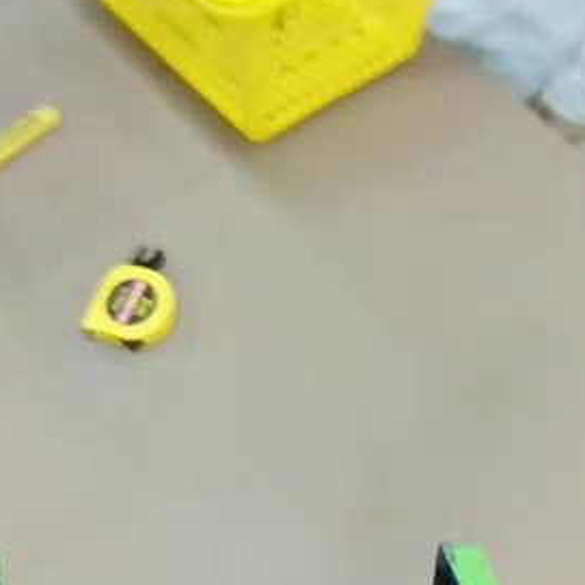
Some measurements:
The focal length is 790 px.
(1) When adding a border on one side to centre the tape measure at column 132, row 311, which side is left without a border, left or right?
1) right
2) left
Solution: 1
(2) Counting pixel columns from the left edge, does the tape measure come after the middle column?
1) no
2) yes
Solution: 1
